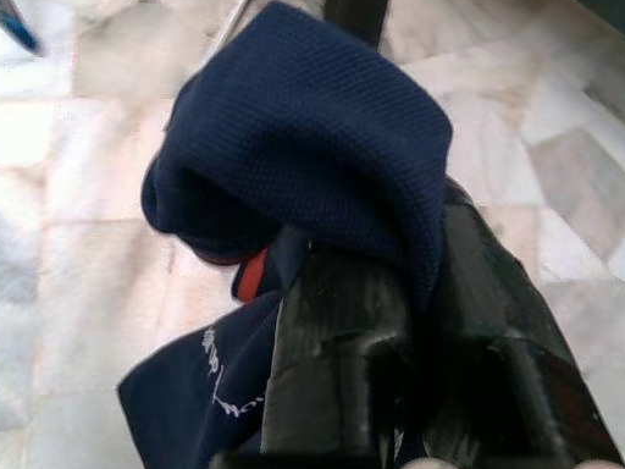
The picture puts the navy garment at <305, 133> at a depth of 5.7 centimeters.
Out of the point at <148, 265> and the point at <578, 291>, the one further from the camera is the point at <578, 291>.
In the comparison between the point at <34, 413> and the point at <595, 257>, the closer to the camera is the point at <34, 413>.
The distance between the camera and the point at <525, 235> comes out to 103.1 centimeters.
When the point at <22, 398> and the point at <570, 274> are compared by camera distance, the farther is the point at <570, 274>.
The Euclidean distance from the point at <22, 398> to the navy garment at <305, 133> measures 80.9 centimeters.
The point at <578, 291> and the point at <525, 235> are 14.9 centimeters apart.
